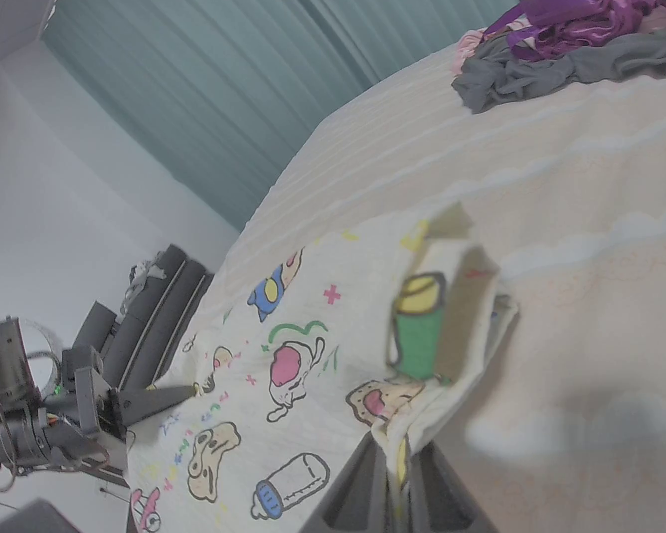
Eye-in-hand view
Estimate depth: the point at [524, 308].
Answer:
3.3 inches
What's the length of the vector from the point at [441, 129] to the point at [524, 308]?
Answer:
9.5 inches
Estimate how far the point at [514, 353] lies from the point at [531, 315] in the physical scene.
Answer:
0.7 inches
What's the depth of the point at [441, 129] in this frame?
Answer:
10.0 inches
Work out how far the point at [609, 276] is from the camera's viewpoint.
Answer:
2.5 inches
the point at [514, 353] further from lens than the point at [403, 61]
Reply YES or NO.
Answer:
NO
Am I right that the point at [531, 315] is closer to the camera than the point at [169, 246], or not? Reply YES or NO.
Answer:
YES
